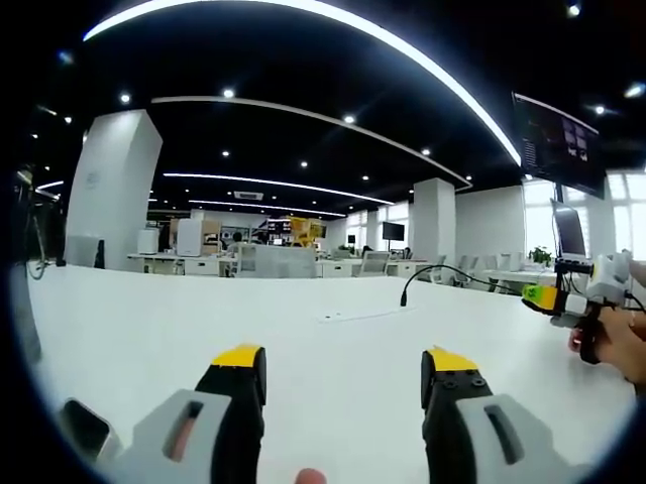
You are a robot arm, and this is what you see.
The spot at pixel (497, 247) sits 402 cm from the camera.
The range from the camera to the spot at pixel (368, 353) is 30 cm.
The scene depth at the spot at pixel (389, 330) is 40 cm.
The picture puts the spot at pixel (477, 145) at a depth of 282 cm.
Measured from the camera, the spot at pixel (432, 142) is 310 cm away.
